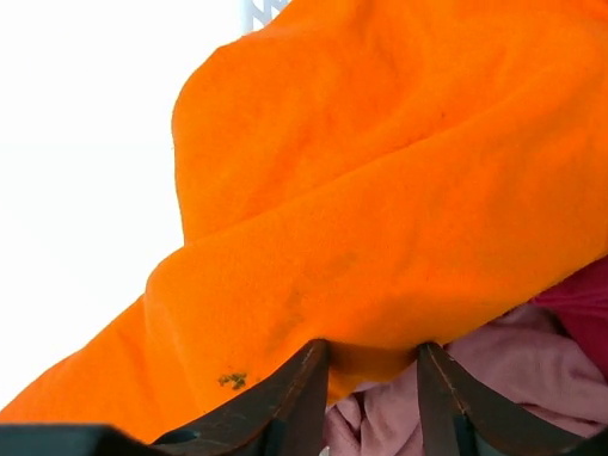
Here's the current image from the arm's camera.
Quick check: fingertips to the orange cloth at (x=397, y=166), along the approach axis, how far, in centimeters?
3.0 centimeters
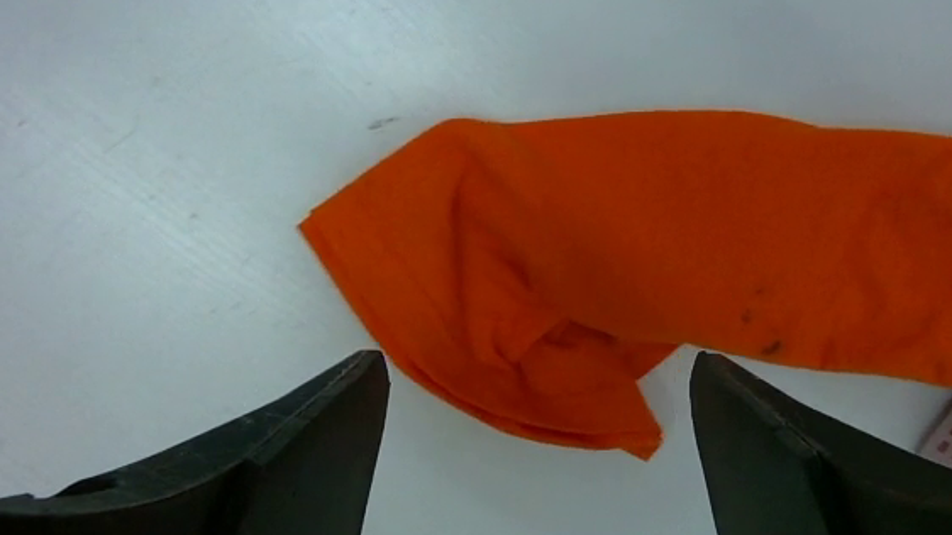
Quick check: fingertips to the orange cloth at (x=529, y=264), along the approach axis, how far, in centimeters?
10.7 centimeters
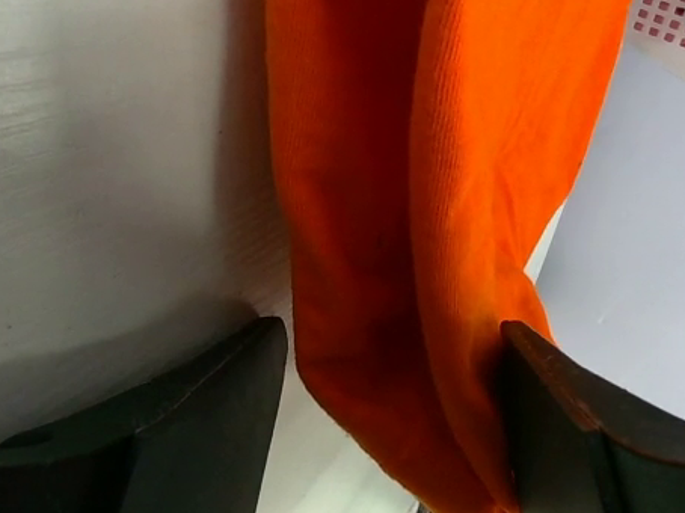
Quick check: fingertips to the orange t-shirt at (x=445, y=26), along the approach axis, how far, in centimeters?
0.5 centimeters
